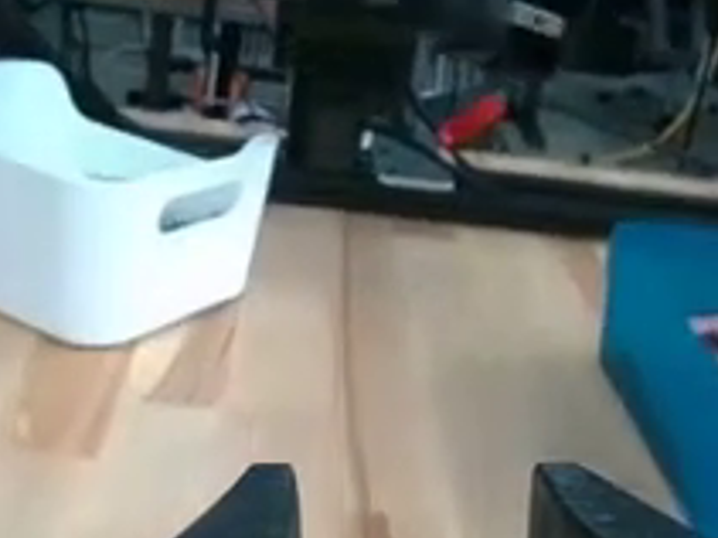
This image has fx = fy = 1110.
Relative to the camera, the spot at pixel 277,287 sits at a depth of 593 millimetres.
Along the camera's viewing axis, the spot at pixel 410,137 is 722 millimetres out.
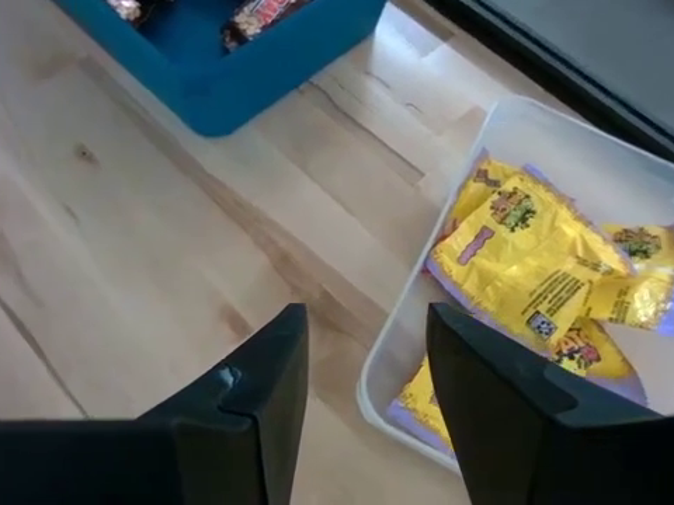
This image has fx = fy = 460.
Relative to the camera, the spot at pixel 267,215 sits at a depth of 273 millimetres.
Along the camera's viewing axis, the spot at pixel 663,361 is 210 millimetres out.
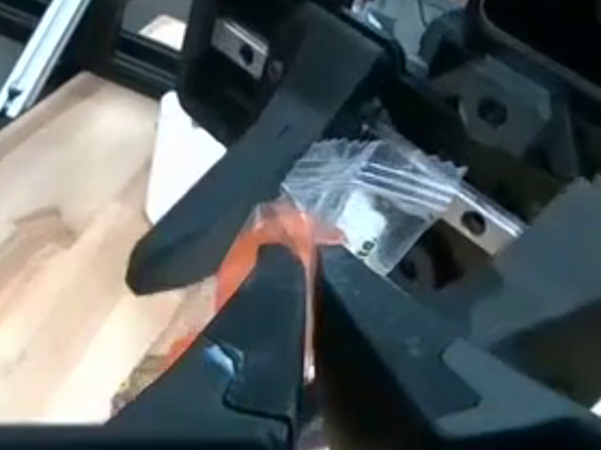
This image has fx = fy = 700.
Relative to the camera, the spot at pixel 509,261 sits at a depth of 137 millimetres.
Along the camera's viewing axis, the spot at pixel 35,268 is 389 millimetres out.
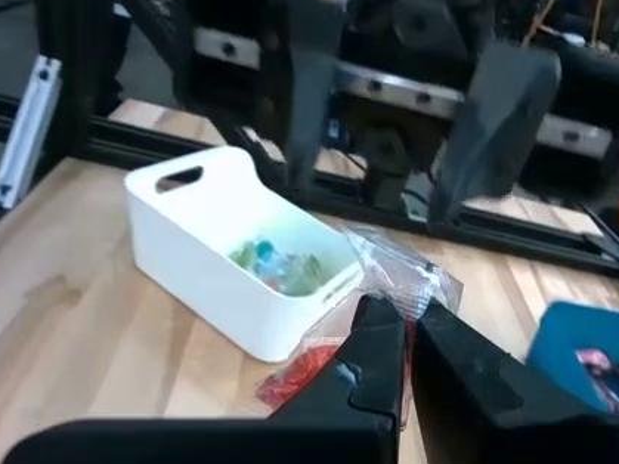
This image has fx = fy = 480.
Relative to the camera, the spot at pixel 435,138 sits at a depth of 199 millimetres.
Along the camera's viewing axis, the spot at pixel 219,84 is 209 millimetres out.
